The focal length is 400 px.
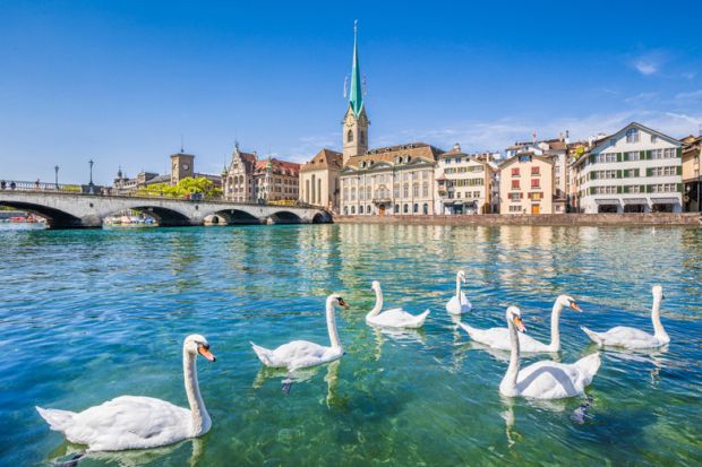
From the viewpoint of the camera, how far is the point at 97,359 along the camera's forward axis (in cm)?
711

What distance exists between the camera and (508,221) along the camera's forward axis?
6494cm

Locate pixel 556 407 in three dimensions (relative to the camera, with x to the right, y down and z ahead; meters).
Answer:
(2.77, 2.35, 5.32)

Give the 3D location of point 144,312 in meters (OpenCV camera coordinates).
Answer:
(-5.41, 2.08, 10.35)

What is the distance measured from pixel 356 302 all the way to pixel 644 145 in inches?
2597

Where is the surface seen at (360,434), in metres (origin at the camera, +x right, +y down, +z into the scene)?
(0.12, 2.41, 4.73)

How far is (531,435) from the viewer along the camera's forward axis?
15.3ft

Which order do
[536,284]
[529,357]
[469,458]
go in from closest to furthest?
1. [469,458]
2. [529,357]
3. [536,284]

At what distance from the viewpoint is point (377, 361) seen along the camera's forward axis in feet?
23.1

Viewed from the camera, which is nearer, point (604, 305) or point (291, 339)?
point (291, 339)

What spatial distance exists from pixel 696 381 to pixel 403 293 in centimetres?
777

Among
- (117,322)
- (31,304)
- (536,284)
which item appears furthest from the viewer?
(536,284)

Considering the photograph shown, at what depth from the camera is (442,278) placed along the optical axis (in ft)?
51.5

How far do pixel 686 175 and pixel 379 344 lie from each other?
79081 millimetres

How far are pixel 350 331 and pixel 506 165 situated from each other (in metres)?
72.8

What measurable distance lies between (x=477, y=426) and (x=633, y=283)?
496 inches

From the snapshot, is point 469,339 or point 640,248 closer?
point 469,339

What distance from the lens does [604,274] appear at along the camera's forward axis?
1608 centimetres

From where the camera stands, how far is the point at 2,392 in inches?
227

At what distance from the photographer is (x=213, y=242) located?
3547 cm

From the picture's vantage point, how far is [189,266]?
771 inches

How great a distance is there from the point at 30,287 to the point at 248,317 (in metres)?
9.47

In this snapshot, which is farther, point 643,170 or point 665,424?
point 643,170
